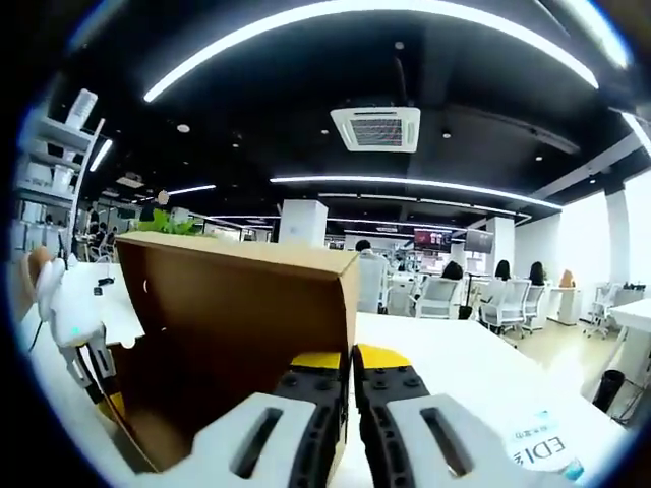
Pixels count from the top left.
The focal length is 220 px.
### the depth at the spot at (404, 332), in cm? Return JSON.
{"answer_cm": 65}

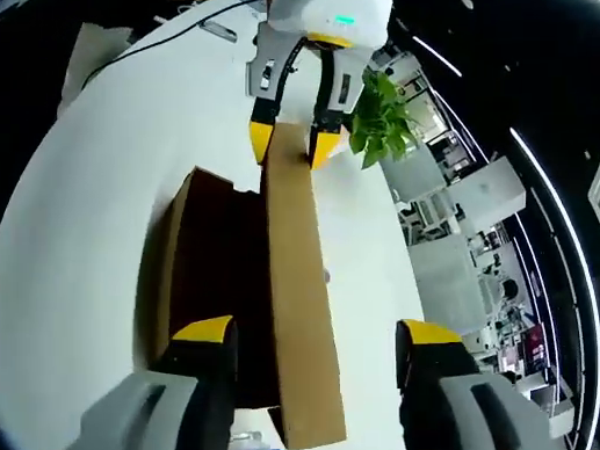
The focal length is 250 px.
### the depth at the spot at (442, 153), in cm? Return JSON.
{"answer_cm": 459}

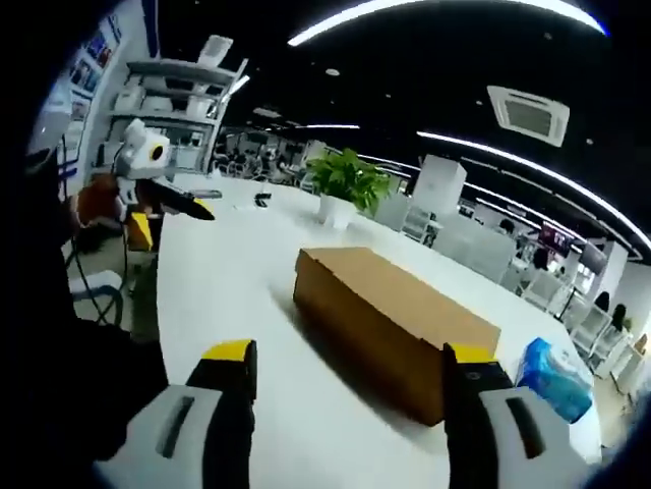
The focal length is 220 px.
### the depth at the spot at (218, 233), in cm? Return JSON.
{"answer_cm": 48}

